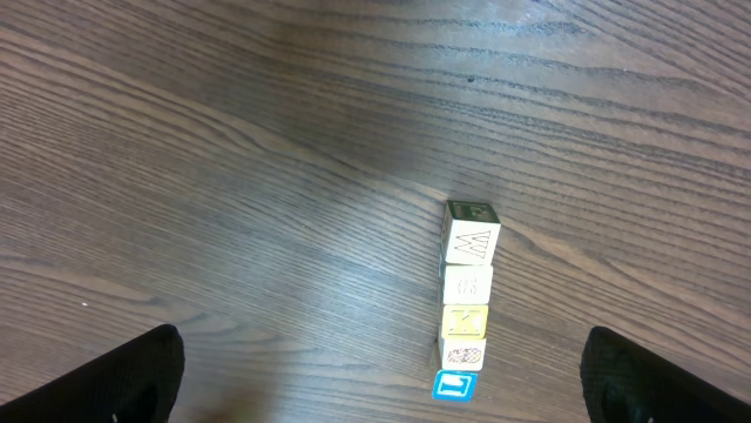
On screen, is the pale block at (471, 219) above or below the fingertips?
above

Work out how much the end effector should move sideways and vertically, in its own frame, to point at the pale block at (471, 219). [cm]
5.8 centimeters right; 3.4 centimeters down

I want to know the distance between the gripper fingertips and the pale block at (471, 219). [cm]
15.2 centimeters

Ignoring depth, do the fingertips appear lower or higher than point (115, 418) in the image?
higher

